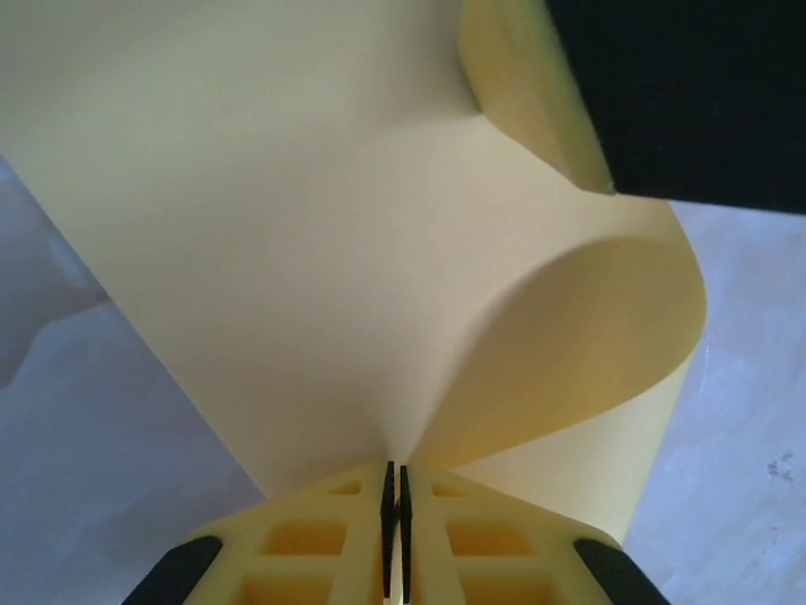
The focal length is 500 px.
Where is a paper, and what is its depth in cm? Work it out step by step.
Position in the image: (357, 271)
Endpoints: (45, 209), (701, 289)
Span in the image = √((701 - 45)² + (289 - 209)²) = 661 px
True span ≈ 12.9 cm
Distance = focal length · true span / span in the image = 500 · 12.9 / 661 = 9.8 cm
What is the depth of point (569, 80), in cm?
5.4
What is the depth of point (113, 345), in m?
0.084
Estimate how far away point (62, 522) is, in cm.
8.7
